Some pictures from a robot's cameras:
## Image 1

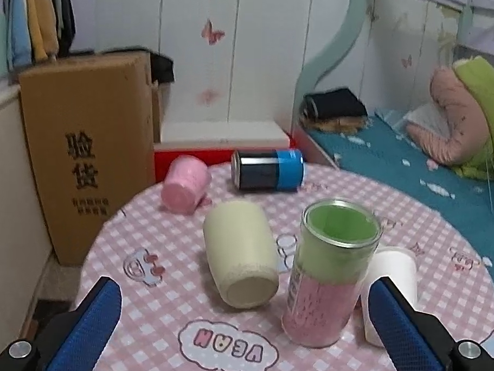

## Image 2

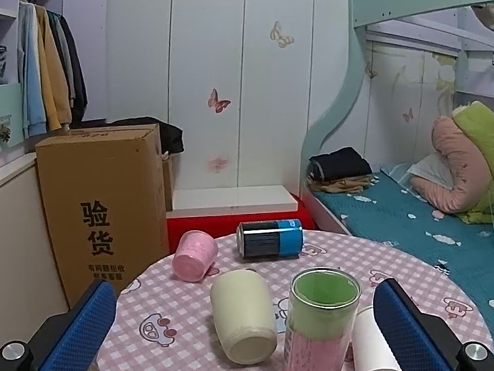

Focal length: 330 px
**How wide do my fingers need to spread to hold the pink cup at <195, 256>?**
It's about 6.6 centimeters across.

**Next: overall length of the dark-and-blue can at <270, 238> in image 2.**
Looks like 11.8 centimeters.

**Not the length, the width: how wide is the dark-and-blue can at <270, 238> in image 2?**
roughly 7.1 centimeters

